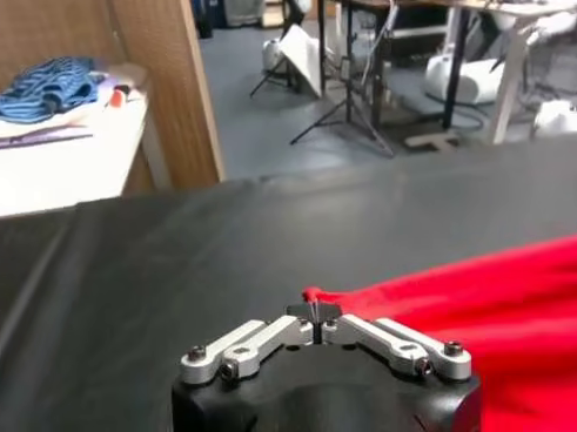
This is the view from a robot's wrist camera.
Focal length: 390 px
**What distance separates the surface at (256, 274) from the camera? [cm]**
The surface at (256, 274) sits about 35.9 cm away.

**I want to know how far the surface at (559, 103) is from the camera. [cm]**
194.5 cm from the camera.

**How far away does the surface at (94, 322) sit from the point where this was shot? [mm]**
Approximately 326 mm.

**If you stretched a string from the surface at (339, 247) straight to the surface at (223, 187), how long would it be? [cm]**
Looks like 18.1 cm.

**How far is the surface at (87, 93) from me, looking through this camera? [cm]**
Its depth is about 69.8 cm.

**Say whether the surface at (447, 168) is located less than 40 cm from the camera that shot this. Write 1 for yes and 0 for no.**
0

